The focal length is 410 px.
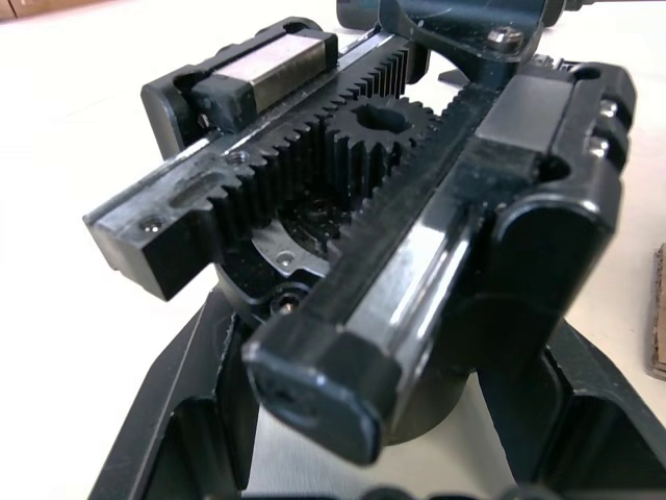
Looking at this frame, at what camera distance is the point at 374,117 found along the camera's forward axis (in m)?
0.07

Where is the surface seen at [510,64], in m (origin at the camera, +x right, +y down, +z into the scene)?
(0.030, -0.030, 0.069)

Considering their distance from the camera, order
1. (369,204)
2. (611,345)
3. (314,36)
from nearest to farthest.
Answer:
(369,204), (314,36), (611,345)

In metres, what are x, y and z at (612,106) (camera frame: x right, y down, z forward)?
(0.041, -0.020, 0.061)

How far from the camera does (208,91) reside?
0.207ft

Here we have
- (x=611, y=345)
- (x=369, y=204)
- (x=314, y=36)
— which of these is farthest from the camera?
(x=611, y=345)

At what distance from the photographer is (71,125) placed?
0.22 meters

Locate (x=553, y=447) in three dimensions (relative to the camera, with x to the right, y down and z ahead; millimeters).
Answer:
(34, 32, 64)

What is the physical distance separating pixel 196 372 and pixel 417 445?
0.05 meters

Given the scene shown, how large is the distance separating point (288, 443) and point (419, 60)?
0.08 metres

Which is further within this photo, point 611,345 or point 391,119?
point 611,345

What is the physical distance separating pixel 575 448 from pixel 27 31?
1.654 feet

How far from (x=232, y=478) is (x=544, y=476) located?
0.166 feet

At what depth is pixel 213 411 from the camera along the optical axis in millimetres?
61

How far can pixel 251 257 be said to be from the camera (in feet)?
0.20

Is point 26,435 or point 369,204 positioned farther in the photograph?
point 26,435

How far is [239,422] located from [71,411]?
0.169ft

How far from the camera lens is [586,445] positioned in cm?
6.1

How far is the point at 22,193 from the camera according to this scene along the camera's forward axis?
6.61 inches

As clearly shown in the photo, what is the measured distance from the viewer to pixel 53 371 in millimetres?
101

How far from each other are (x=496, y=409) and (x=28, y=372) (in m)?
0.11

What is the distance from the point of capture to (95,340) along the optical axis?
0.354 ft

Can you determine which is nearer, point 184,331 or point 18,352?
point 184,331
